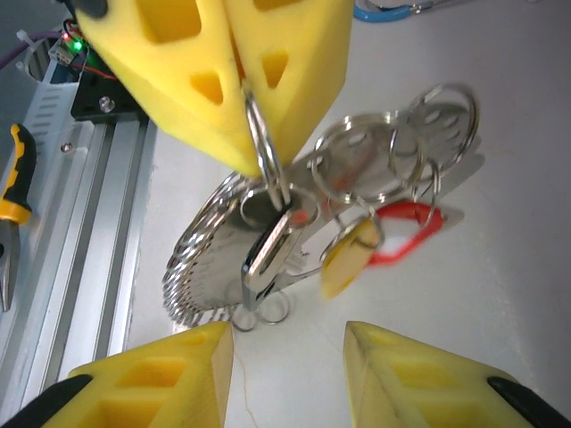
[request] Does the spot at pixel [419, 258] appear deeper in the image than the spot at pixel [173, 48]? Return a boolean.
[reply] True
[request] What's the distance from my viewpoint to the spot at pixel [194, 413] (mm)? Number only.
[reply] 60
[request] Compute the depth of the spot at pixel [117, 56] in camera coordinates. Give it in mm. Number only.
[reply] 62
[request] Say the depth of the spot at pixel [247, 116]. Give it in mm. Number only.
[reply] 61
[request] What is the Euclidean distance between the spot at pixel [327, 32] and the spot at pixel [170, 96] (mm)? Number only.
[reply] 31
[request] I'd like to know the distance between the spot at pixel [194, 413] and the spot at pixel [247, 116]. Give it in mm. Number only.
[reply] 52
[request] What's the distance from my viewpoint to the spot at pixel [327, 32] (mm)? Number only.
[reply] 63
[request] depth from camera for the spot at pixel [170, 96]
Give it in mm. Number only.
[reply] 62
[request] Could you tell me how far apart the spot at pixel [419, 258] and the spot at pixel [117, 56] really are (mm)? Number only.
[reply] 215
